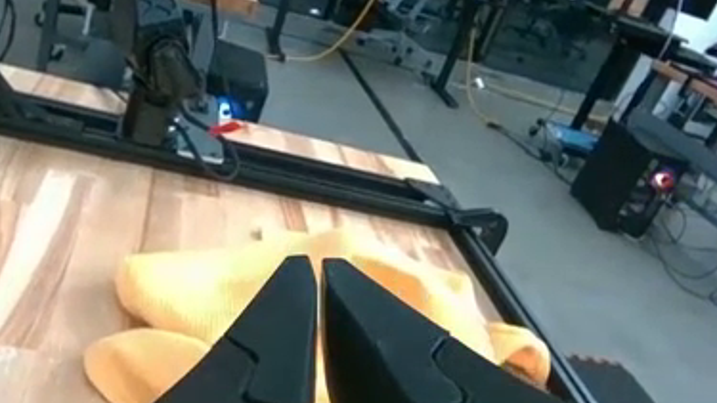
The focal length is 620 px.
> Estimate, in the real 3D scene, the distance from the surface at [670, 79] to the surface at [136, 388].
Approximately 3.90 metres.
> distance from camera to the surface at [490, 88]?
Looks like 5.22 metres.
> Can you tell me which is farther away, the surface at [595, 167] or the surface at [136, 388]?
The surface at [595, 167] is further.
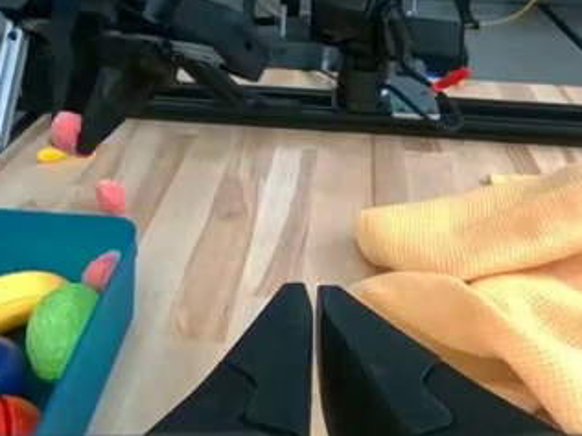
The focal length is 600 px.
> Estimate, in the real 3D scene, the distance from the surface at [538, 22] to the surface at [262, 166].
Approximately 3.97 metres.
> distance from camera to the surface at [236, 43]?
Looks like 0.37 metres.
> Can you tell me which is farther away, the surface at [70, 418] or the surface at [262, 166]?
The surface at [262, 166] is further.
